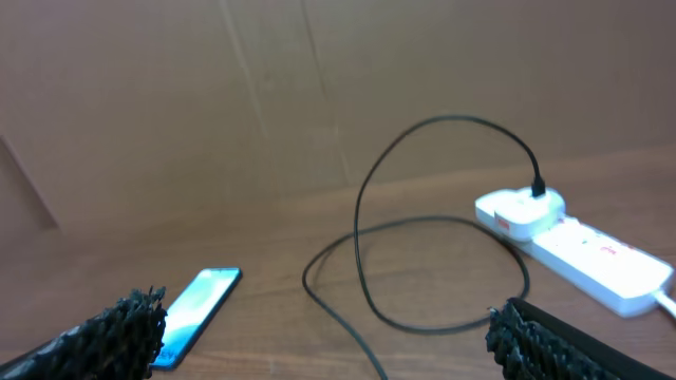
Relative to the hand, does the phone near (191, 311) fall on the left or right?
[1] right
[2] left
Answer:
2
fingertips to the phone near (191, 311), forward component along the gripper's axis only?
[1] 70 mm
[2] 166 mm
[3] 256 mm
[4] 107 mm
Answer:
3
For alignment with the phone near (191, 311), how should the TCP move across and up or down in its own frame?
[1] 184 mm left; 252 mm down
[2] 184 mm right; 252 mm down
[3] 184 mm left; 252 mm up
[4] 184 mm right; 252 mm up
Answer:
1
